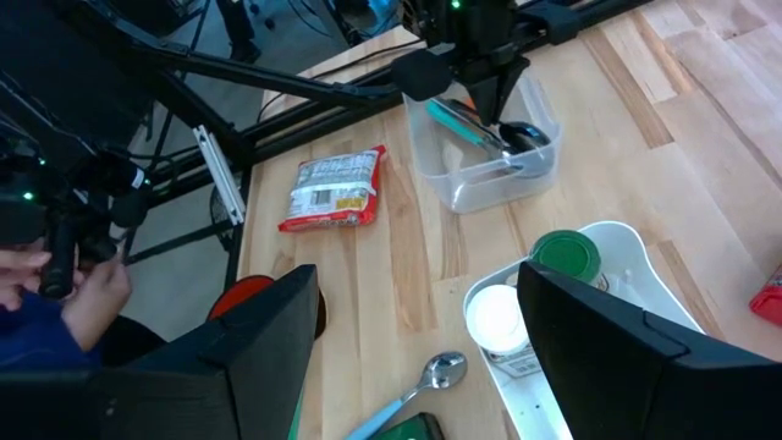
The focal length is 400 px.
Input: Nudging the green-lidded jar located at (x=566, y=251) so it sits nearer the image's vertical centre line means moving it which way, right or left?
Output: Left.
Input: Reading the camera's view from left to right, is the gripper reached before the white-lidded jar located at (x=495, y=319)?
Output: Yes.
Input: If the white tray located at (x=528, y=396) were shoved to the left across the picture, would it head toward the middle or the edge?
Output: The middle.
